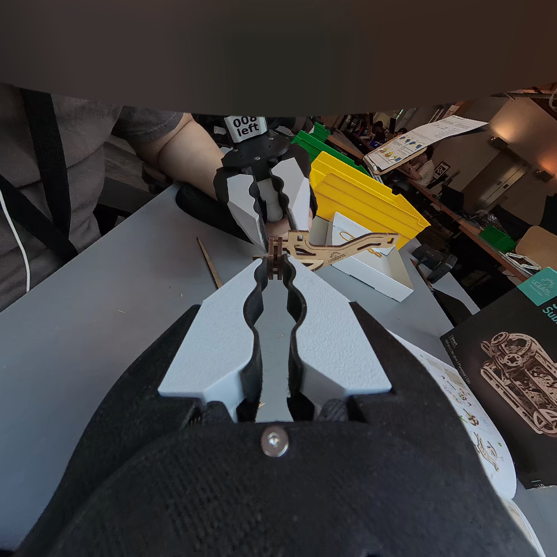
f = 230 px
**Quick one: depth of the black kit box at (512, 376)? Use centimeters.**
Maybe 29.0 cm.

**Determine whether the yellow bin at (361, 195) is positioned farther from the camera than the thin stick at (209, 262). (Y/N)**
Y

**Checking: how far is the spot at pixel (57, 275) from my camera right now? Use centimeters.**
It's about 19.9 cm away.

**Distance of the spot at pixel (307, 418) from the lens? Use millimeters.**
Somewhere near 204 mm.

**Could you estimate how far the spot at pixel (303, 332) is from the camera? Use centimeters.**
The camera is 8.2 cm from the spot at pixel (303, 332).

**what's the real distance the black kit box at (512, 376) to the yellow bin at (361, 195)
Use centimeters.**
About 39.9 cm, straight-line.

